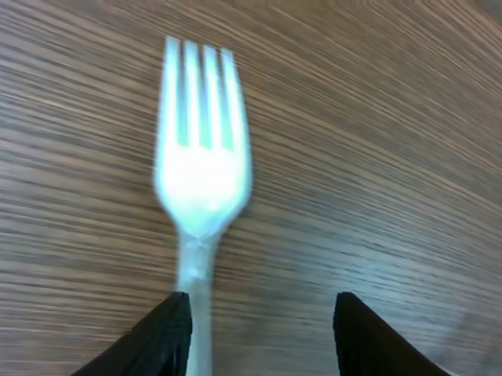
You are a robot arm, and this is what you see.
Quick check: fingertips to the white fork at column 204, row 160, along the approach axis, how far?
0.032 m.
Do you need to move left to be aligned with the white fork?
Yes.
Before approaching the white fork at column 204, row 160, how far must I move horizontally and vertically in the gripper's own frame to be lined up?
Left by 0.019 m, then up by 0.032 m.
